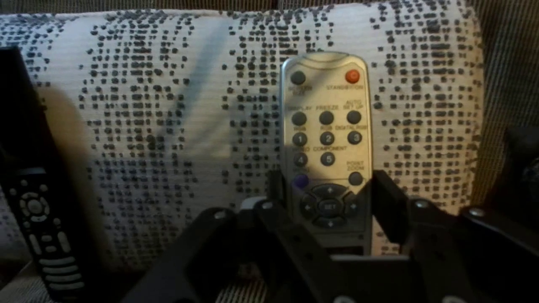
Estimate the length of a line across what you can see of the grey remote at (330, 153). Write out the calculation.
Physical size ~ 4.6 cm
Edge pixels: (281, 153), (372, 153)
Apparent size = 372 - 281 = 91 px
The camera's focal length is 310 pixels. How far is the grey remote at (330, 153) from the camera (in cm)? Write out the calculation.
Distance = focal length * physical size / apparent size = 310 * 4.6 / 91 = 15.7 cm
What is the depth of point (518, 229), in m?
0.11
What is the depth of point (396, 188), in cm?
14.2
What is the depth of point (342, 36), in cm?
25.0
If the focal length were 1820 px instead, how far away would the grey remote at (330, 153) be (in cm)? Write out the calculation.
Distance = focal length * physical size / apparent size = 1820 * 4.6 / 91 = 92.0 cm
